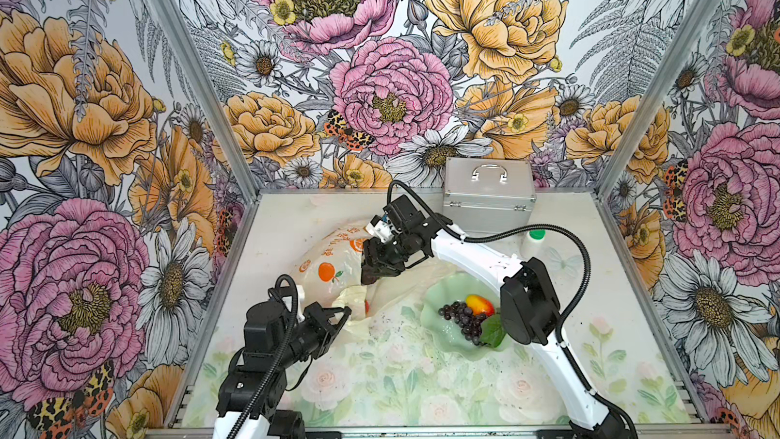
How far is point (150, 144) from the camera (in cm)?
79.6
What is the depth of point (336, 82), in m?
1.00
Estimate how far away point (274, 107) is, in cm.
105.2
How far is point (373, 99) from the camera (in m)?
1.04
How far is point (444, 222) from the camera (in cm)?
74.3
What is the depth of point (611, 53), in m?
0.94
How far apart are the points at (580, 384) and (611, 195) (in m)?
0.82
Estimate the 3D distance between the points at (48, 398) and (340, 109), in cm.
84.9
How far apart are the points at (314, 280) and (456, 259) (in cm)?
33.7
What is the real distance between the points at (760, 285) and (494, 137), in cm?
71.3
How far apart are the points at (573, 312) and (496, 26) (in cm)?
68.9
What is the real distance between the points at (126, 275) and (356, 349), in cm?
50.0
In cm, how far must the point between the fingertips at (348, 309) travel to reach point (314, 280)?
11.5
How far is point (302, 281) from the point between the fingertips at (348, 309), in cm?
13.6
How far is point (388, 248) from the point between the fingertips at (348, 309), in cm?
16.3
